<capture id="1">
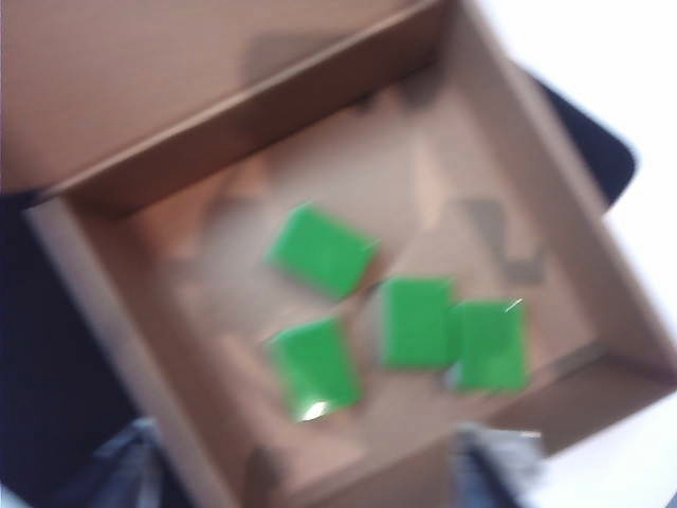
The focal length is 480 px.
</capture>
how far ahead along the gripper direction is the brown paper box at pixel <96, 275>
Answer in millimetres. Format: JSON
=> {"value_mm": 101}
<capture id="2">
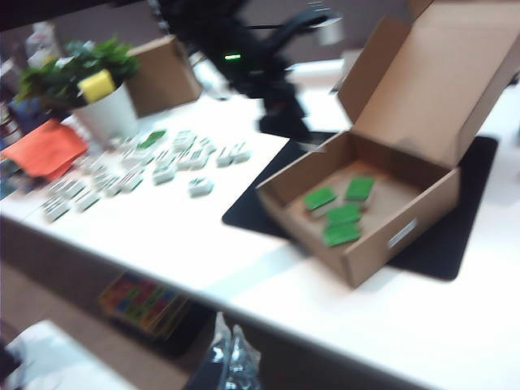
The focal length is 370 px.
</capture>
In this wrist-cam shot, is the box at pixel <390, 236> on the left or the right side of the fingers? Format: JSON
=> {"value": "right"}
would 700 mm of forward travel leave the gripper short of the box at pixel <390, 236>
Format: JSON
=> {"value": false}
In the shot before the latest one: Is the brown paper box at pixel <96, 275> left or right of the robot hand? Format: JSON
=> {"value": "left"}
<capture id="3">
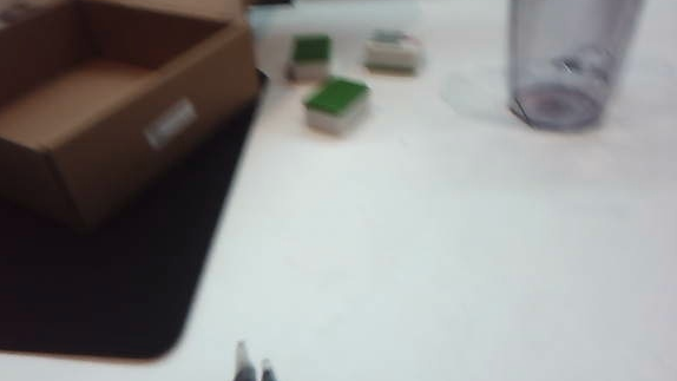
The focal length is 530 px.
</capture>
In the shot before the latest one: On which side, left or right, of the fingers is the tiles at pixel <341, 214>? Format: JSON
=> {"value": "right"}
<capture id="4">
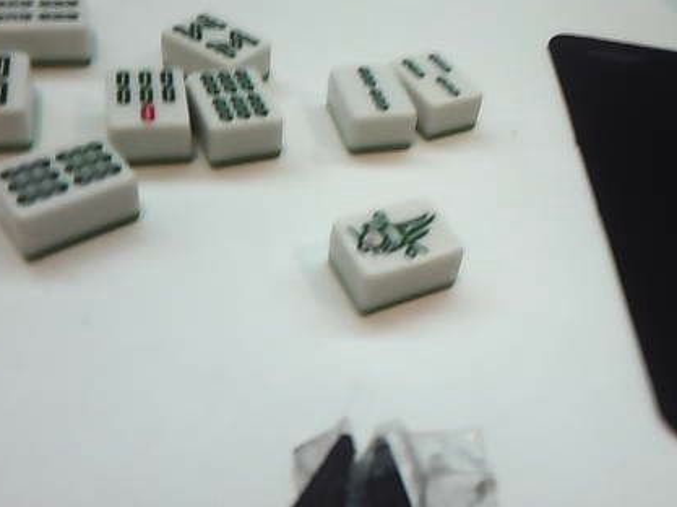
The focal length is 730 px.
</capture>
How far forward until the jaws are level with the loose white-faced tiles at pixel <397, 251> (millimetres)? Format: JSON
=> {"value_mm": 164}
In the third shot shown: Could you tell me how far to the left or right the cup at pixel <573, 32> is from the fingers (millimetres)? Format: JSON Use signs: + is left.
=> {"left_mm": -162}
